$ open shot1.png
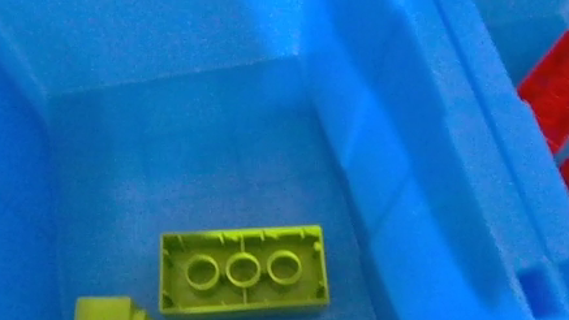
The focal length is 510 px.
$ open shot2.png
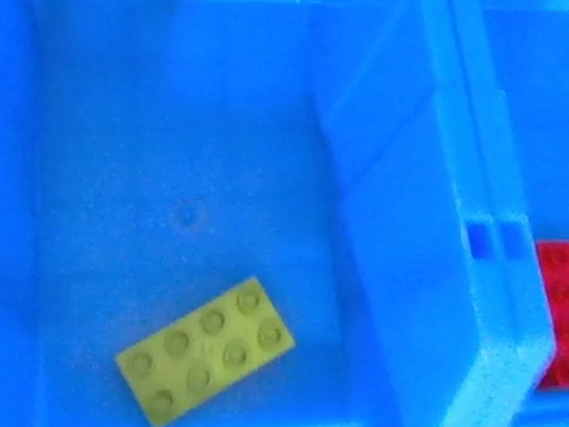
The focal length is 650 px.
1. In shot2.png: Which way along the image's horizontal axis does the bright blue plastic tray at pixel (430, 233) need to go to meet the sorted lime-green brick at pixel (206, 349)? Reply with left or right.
left
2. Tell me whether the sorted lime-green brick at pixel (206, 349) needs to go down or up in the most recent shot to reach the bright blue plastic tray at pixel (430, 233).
up
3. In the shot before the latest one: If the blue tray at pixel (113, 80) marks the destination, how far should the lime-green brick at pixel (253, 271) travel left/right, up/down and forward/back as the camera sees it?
left 2.8 inches, up 3.5 inches and forward 1.5 inches
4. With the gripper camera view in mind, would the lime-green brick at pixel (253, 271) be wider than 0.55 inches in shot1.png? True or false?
true
